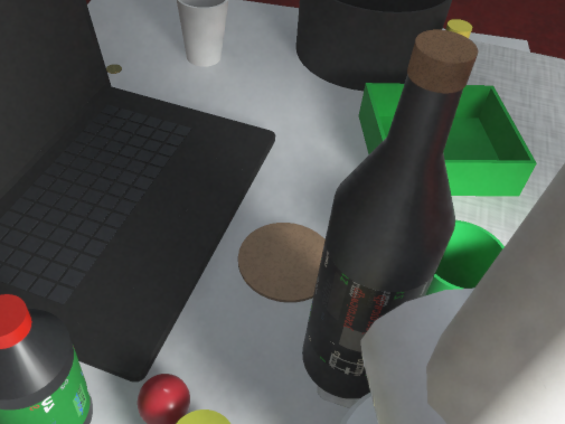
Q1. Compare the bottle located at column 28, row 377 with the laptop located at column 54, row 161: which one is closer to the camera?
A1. The bottle is closer to the camera.

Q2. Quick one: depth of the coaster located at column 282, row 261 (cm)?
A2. Its depth is about 55.9 centimetres.

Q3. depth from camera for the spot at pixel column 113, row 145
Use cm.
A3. That's 63.8 centimetres.

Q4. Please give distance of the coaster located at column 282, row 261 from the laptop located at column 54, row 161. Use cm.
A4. 27.3 centimetres

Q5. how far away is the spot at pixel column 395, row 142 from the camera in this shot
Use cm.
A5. It's 31.4 centimetres away.

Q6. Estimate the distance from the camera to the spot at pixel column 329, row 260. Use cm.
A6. Its depth is about 38.2 centimetres.

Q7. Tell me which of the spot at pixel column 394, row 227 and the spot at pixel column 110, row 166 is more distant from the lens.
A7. The spot at pixel column 110, row 166 is more distant.

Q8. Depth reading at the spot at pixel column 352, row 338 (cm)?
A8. The depth is 40.9 centimetres.

